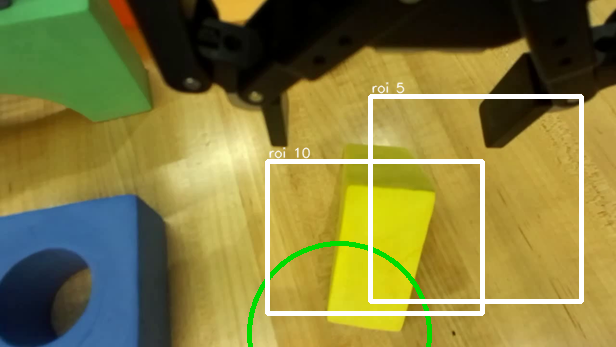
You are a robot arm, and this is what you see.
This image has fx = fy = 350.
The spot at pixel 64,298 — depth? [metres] 0.183 m
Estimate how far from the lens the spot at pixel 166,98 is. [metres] 0.233 m
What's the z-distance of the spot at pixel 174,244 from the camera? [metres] 0.197 m
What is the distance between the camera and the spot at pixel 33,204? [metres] 0.205 m
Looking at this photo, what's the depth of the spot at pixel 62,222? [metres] 0.161 m
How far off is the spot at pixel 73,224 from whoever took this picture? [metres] 0.161 m
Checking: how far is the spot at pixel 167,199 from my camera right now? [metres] 0.208 m
